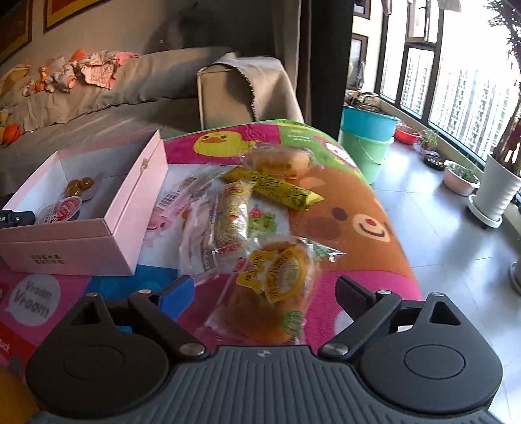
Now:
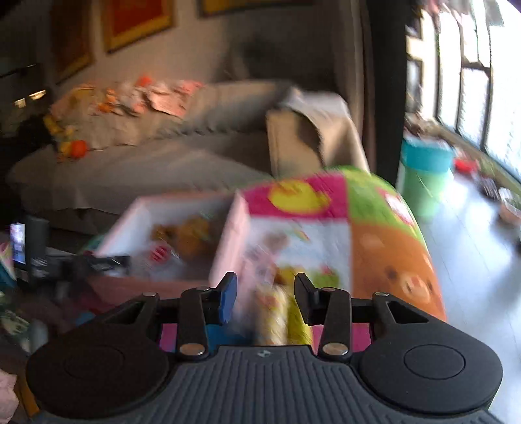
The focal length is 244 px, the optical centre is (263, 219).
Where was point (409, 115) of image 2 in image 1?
[349, 88]
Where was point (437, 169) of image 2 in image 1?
[379, 135]
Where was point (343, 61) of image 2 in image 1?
[282, 25]
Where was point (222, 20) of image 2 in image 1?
out of view
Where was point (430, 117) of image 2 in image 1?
[372, 92]
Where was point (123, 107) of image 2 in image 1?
[56, 84]
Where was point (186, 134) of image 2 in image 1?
[116, 106]
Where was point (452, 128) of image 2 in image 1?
[393, 102]
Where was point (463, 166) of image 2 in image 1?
[405, 137]
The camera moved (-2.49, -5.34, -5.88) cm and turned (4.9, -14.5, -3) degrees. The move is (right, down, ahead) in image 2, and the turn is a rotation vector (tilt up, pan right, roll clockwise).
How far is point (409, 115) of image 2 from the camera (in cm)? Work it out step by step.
Same point in image 1: (349, 88)
Lens distortion: too large to triangulate
Depth: about 283.1 cm
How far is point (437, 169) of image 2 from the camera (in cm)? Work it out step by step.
Same point in image 1: (379, 135)
Lens distortion: too large to triangulate
Depth: about 105.2 cm
